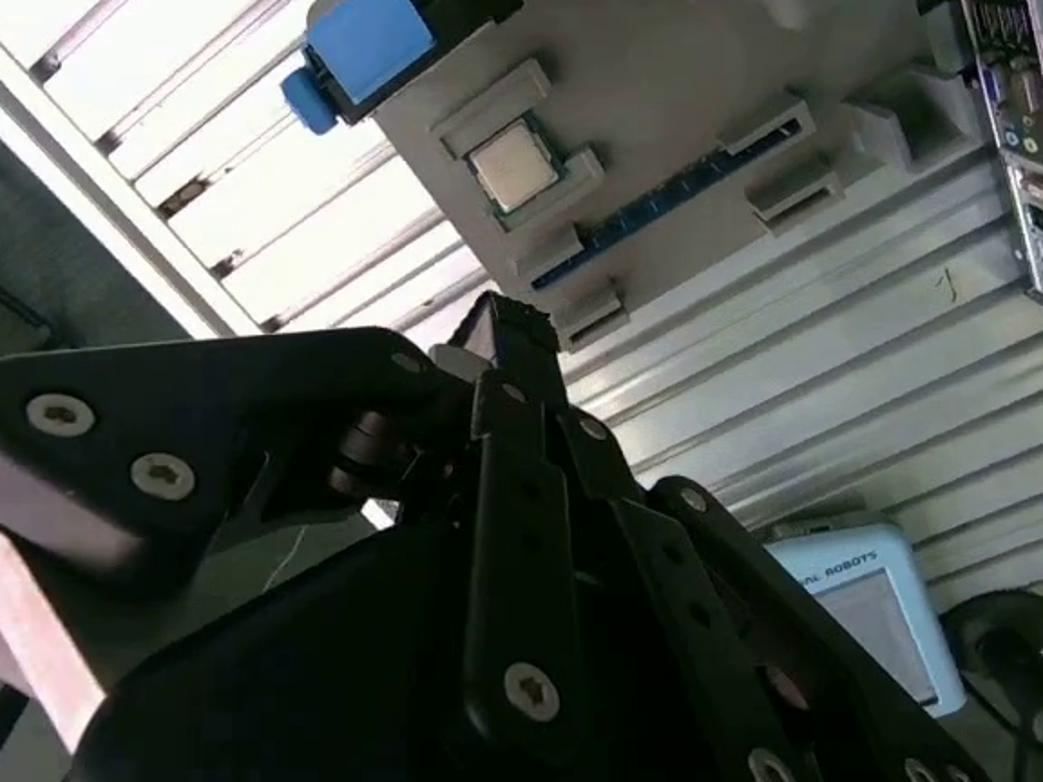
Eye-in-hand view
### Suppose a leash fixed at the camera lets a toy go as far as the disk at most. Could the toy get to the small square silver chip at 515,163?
No

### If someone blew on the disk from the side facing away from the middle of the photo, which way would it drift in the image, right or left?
Right

